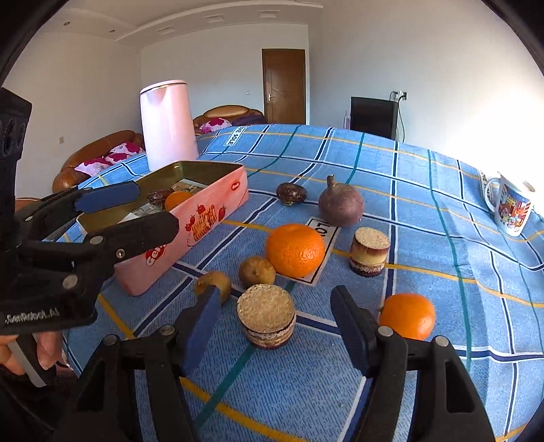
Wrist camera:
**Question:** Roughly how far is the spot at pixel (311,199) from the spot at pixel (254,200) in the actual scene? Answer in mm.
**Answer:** Around 74 mm.

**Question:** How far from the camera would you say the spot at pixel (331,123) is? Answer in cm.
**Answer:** Around 281.6 cm.

